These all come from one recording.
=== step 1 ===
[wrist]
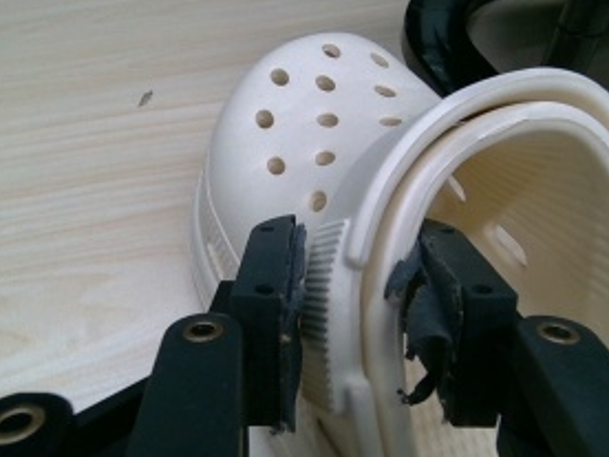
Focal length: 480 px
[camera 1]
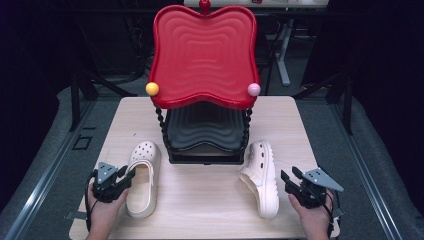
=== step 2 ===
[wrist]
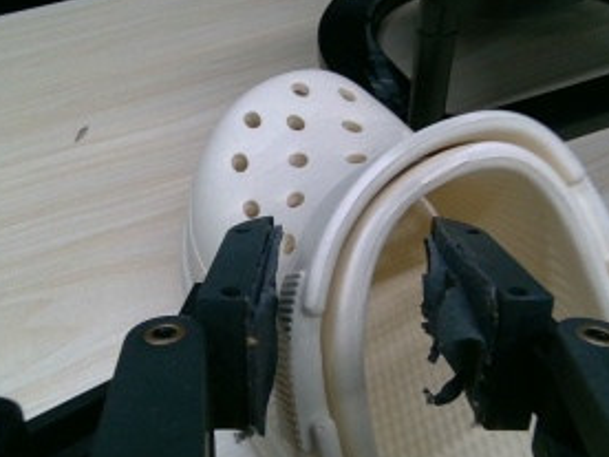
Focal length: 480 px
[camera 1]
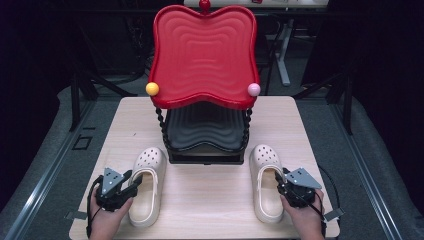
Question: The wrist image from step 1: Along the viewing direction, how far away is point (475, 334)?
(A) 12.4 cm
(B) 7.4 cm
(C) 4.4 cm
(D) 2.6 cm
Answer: B

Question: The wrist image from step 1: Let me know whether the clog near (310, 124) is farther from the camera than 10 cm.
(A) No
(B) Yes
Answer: B

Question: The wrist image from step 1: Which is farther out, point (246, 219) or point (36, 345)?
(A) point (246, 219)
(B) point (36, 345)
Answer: B

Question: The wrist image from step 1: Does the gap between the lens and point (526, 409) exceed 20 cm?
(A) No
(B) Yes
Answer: A

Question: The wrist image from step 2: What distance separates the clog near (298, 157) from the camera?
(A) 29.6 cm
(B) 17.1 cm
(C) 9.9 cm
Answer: B

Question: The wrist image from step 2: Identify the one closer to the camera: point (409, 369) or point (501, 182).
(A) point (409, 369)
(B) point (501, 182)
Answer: B

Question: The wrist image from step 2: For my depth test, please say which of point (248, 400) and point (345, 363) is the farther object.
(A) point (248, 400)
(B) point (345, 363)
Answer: B

